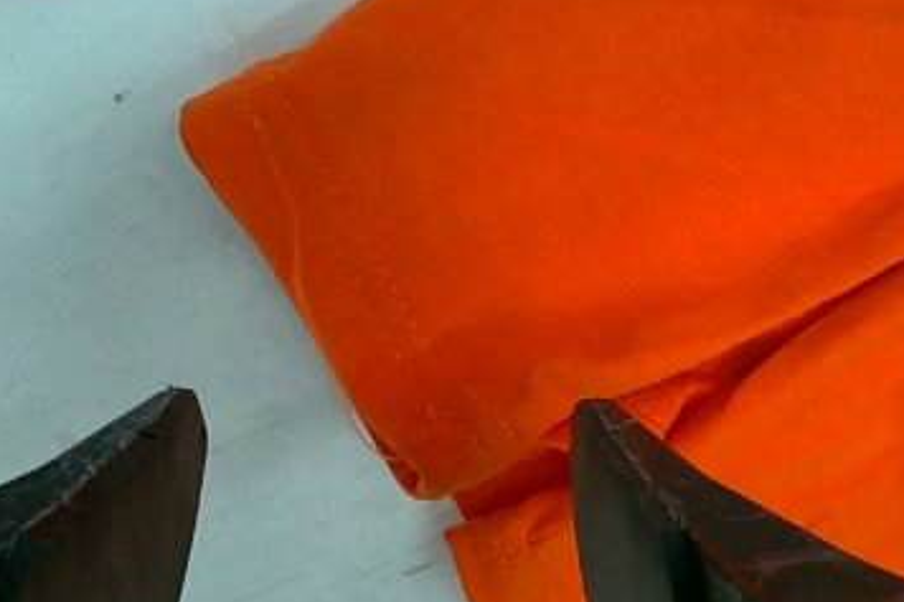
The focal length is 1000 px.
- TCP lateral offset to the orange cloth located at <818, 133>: Right 0.083 meters
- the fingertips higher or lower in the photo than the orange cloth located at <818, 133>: Lower
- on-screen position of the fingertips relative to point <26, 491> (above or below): Above
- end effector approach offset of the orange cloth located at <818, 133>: 0.067 meters
